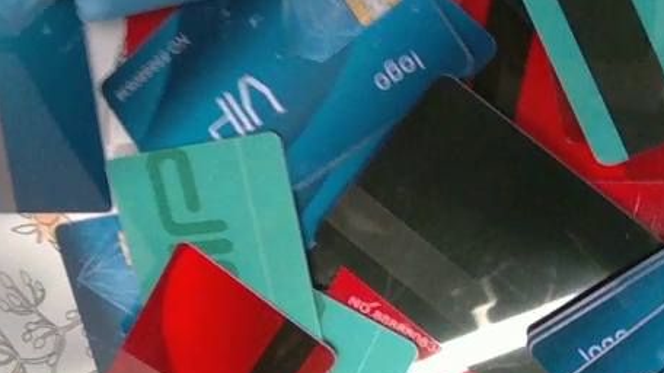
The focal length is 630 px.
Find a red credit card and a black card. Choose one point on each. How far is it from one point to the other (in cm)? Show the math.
Red credit card: at (219, 369), depth ≈ 18.0 cm
Black card: at (468, 226), depth ≈ 14.9 cm
Offset across the image ≈ 7.7 cm
Depth offset = 18.0 - 14.9 = 3.1 cm
Total distance = sqrt(offset across the image^2 + depth offset^2) = sqrt(7.7^2 + 3.1^2) = 8.3 cm
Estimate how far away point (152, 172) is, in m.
0.172
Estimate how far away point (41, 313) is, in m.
0.203
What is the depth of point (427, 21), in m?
0.141
